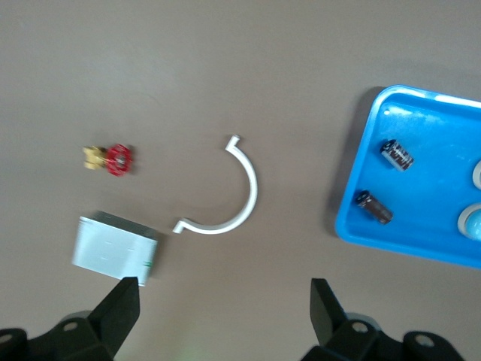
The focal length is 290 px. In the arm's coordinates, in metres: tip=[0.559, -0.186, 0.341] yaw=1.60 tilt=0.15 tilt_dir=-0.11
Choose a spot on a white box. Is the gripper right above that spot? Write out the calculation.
White box: at (115, 249)
Going straight down, the gripper lands at: (240, 173)
Error right in the picture ≈ -0.221 m
Error up in the picture ≈ -0.127 m
Picture right, in the arm's axes = (cos(yaw), sin(yaw)) = (cos(1.60), sin(1.60)) = (-0.029, 1.000)
Picture up, in the arm's axes = (-sin(yaw), cos(yaw)) = (-1.000, -0.029)
Move = error right × picture right + error up × picture up = -0.221 × (-0.029, 1.000) + (-0.127) × (-1.000, -0.029) = (0.133, -0.217) m
New position = tip + move = (0.559, -0.186) + (0.133, -0.217) = (0.692, -0.403) m
Distance to move = √(0.133² + (-0.217)²) = 0.255 m
Lined up (within 0.02 m)? 0.255 ≥ 0.02, so no
